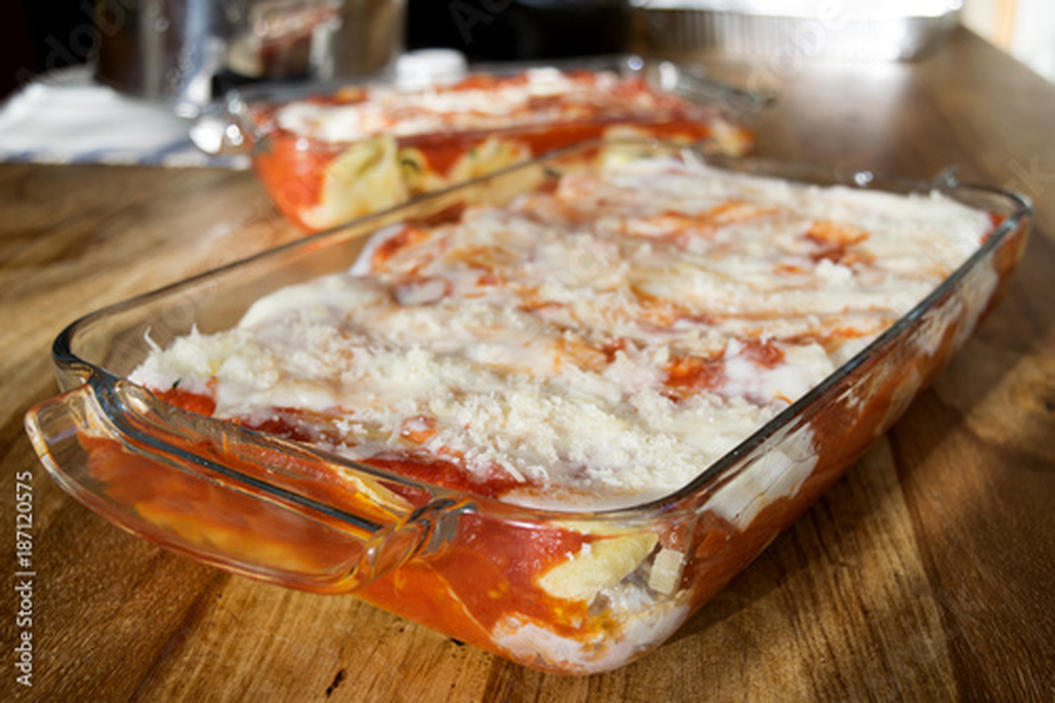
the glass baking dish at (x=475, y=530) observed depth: 513 mm.
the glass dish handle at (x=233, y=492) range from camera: 539 mm.
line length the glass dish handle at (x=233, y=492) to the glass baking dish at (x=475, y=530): 89 mm.
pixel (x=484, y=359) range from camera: 650 mm.
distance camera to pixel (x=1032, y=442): 736 mm.
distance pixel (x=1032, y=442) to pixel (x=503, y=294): 259 mm.
